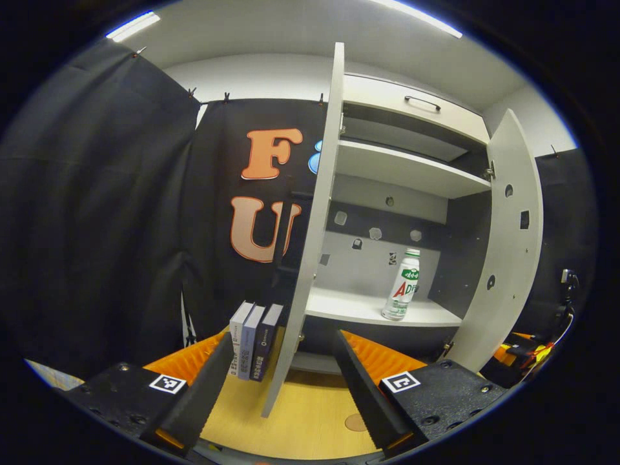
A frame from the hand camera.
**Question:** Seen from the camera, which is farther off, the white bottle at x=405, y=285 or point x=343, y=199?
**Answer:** point x=343, y=199

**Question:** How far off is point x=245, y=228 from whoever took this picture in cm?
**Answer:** 90.1 centimeters

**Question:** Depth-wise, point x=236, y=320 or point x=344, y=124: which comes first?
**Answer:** point x=236, y=320

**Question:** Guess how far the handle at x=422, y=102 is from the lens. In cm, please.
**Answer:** 45.5 centimeters

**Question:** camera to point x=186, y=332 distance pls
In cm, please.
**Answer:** 88.4 centimeters

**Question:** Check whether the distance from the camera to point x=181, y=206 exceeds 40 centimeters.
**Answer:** yes

